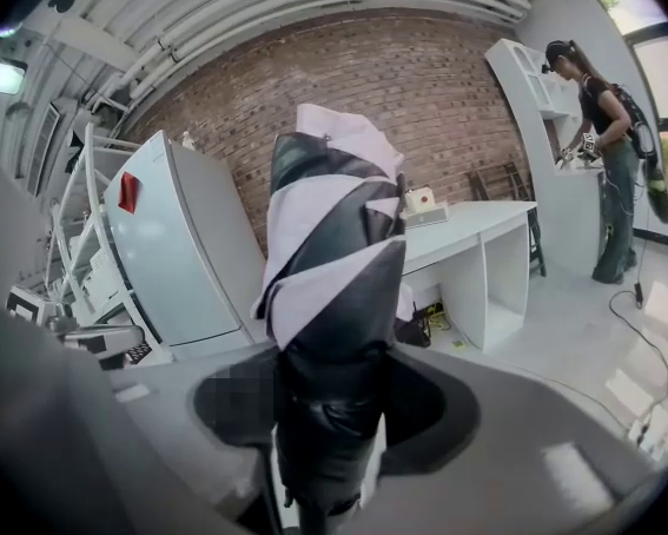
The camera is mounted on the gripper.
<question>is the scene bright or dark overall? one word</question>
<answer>bright</answer>
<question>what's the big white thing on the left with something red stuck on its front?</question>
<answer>a fridge</answer>
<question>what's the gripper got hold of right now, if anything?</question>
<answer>a folded black and pale pink umbrella</answer>
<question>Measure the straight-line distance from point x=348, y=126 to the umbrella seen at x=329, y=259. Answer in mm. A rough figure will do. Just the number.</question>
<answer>66</answer>
